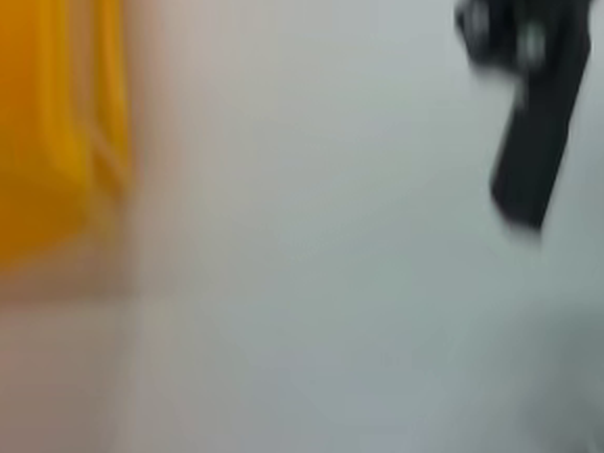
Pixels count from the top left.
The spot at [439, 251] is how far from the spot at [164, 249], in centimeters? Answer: roughly 7 cm
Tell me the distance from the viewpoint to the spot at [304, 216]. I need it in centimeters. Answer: The depth is 33 cm.
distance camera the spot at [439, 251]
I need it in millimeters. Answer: Roughly 320 mm from the viewpoint.
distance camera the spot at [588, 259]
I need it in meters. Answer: 0.31 m, roughly.
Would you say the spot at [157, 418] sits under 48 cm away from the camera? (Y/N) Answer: Y
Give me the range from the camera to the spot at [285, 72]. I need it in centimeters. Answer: The spot at [285, 72] sits about 35 cm away.
